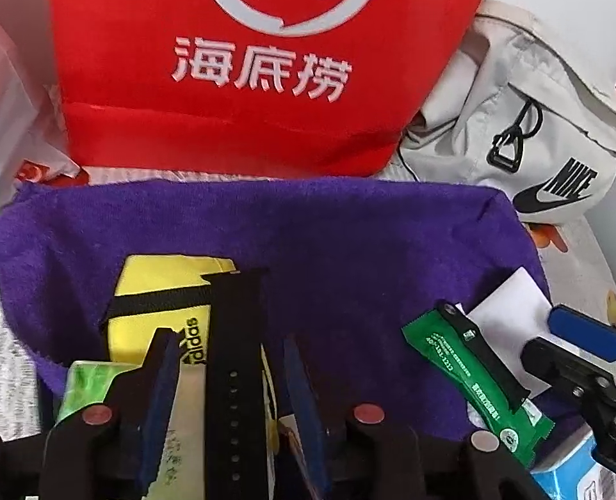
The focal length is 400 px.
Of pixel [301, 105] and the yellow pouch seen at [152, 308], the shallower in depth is the yellow pouch seen at [152, 308].
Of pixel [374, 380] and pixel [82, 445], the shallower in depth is pixel [82, 445].
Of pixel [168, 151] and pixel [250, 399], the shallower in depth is pixel [250, 399].
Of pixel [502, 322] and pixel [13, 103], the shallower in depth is pixel [13, 103].
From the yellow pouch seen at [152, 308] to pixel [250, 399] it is 0.067 m.
